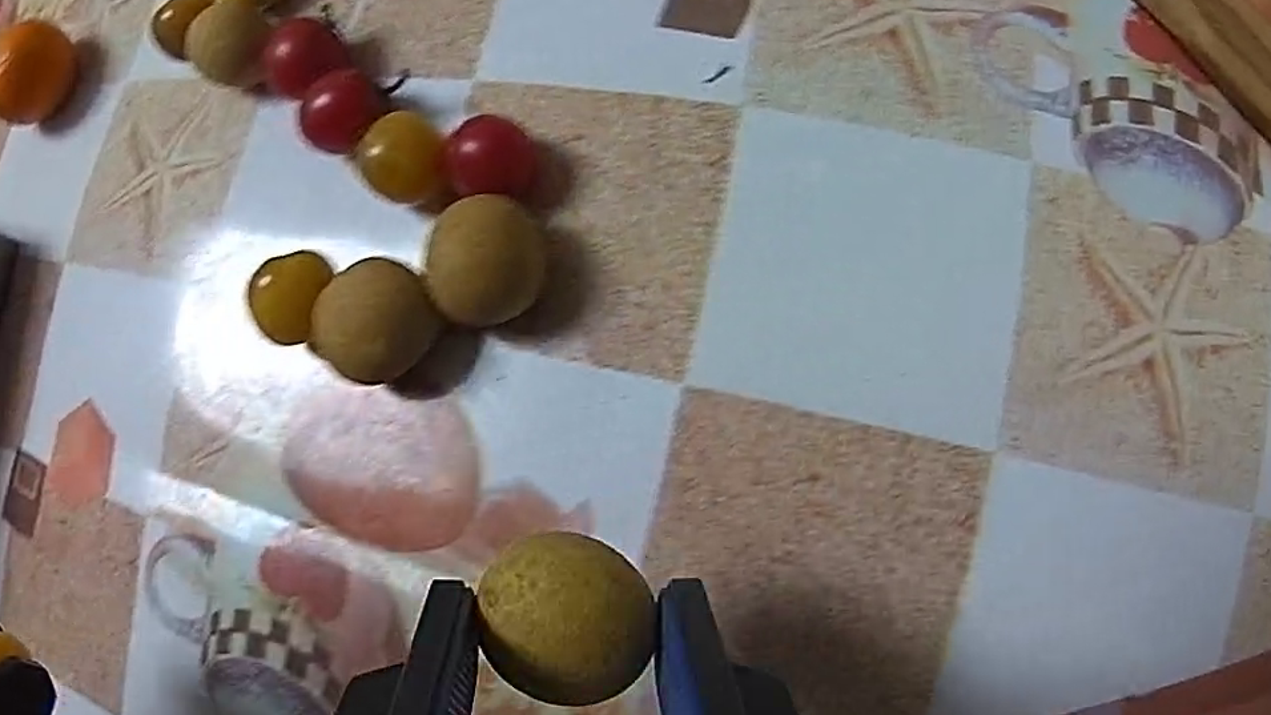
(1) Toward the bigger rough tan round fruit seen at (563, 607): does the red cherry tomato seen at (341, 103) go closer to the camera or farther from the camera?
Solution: Closer.
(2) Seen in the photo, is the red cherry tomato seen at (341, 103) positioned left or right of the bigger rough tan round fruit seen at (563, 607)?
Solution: Left.
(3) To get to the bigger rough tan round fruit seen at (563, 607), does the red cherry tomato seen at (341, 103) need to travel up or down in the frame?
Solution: Down.
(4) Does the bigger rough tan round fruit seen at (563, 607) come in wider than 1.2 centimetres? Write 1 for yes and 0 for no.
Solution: 1
